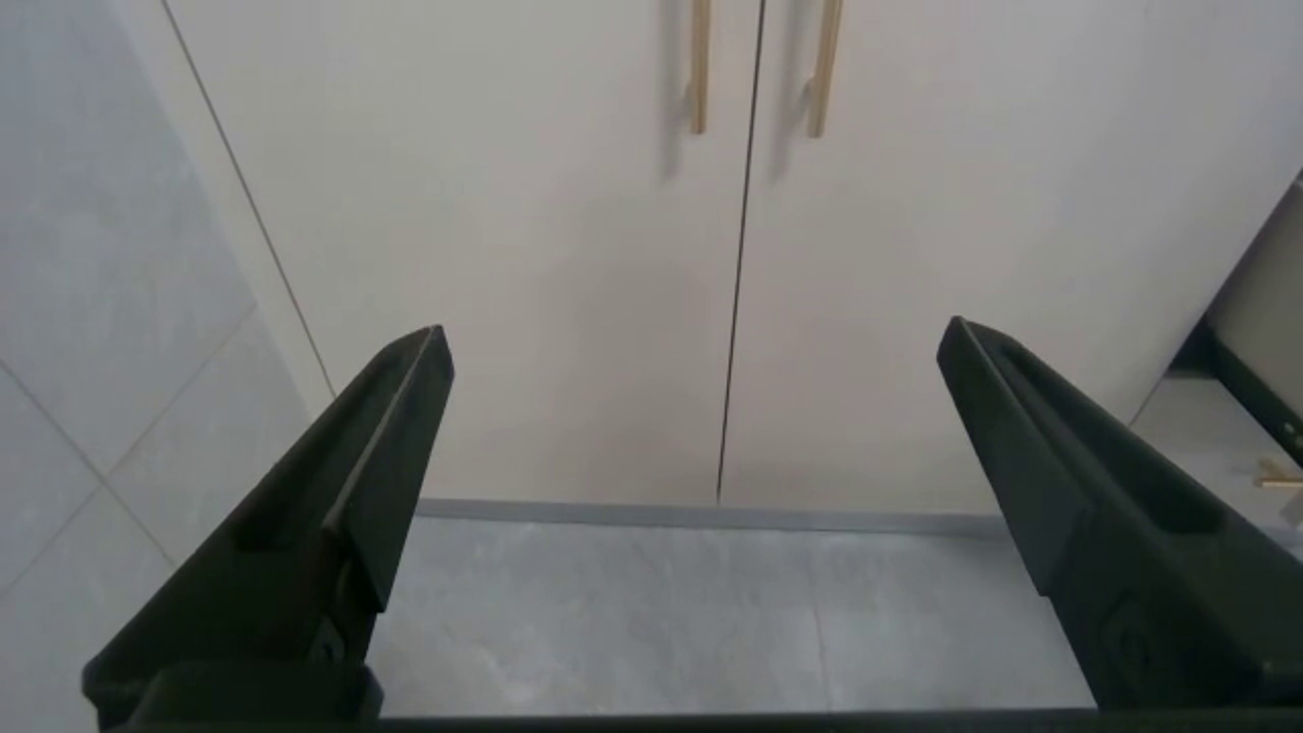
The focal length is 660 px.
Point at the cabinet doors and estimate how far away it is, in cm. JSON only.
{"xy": [919, 265], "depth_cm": 54.4}
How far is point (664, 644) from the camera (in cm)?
76.7
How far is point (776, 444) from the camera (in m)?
0.696
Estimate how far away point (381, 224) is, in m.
0.547
